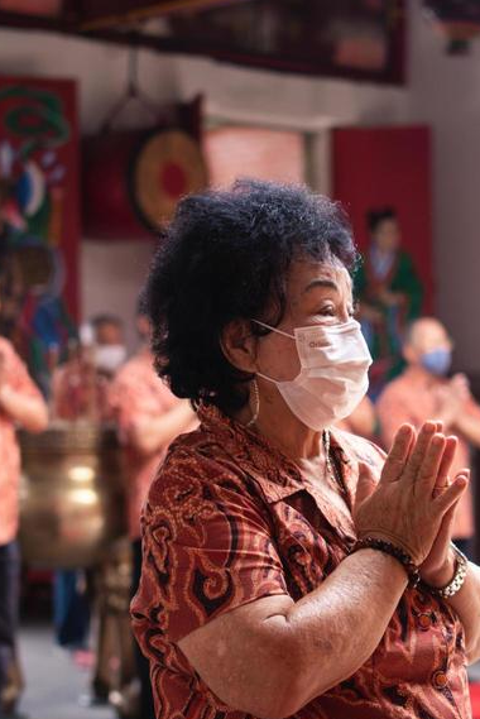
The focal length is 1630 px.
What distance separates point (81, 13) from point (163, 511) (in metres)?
6.64

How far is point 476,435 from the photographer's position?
544 cm

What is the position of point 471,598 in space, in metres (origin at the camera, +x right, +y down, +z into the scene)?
(0.23, 0.24, 1.60)

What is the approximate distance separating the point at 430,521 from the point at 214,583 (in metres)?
0.21

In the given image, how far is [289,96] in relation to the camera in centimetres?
867

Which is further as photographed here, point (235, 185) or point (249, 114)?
point (249, 114)

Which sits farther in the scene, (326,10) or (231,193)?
(326,10)

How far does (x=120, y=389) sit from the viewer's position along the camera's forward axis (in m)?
4.63

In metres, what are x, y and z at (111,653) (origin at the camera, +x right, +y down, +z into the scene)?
(-0.40, 0.93, 5.12)

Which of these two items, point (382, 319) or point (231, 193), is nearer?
point (231, 193)

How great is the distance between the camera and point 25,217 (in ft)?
24.8

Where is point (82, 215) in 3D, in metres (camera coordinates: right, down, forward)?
(-0.75, -0.69, 7.84)

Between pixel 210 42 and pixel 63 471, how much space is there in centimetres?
402

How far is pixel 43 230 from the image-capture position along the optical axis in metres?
7.61

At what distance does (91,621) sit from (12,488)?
208cm

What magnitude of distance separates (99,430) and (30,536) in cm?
39

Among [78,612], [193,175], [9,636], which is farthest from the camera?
[193,175]

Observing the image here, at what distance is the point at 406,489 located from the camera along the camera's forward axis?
58.7 inches

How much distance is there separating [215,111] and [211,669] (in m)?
7.08

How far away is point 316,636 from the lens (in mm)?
1400

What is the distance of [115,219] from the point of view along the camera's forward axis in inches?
303

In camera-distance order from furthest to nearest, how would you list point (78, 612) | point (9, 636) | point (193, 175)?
1. point (193, 175)
2. point (78, 612)
3. point (9, 636)

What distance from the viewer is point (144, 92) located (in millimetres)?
8157
